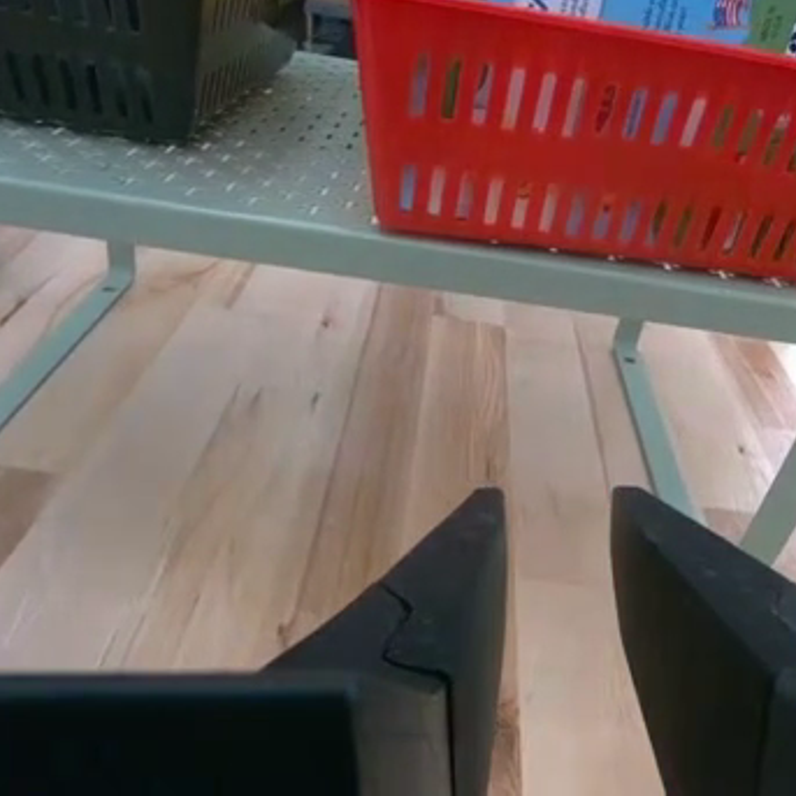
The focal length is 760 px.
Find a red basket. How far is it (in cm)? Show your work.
Position in the image: (581, 135)
Edges: (616, 256), (661, 35)
Apparent span = √((661 - 616)² + (256 - 35)²) = 226 px
Actual span ≈ 5.5 cm
Distance from the camera = focal length · actual span / apparent span = 760 · 5.5 / 226 = 18.5 cm
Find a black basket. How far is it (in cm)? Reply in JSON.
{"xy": [98, 45], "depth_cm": 20.3}
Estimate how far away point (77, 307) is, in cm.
38.8
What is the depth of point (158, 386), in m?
0.347
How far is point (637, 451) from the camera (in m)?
0.371
